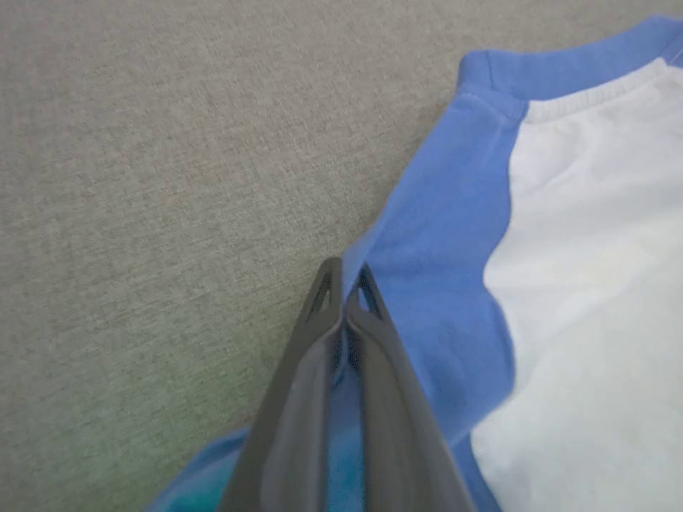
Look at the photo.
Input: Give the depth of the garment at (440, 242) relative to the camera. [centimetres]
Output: 12.2
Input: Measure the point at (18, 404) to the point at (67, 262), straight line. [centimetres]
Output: 4.2
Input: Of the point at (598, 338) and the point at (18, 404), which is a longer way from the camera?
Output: point at (598, 338)
